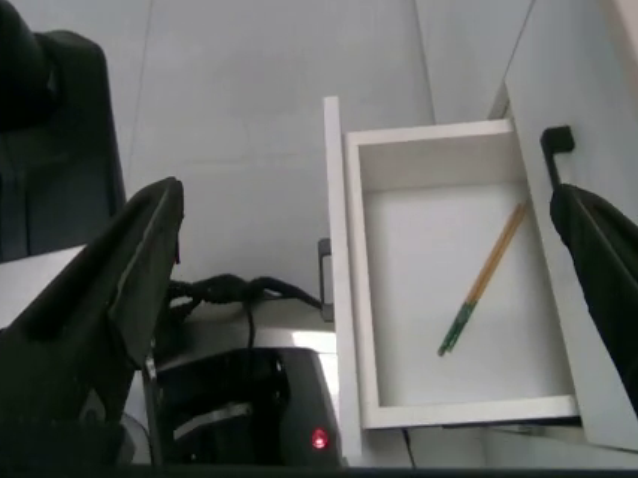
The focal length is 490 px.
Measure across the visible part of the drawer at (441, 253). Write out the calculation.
Physical span: about 31.6 cm
Opposite edges: (428, 127), (459, 423)
Span in pixels = sqrt((459 - 428)^2 + (423 - 127)^2) = 298 px
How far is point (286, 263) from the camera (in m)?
1.07
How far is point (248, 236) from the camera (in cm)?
111.2
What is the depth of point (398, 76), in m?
1.19
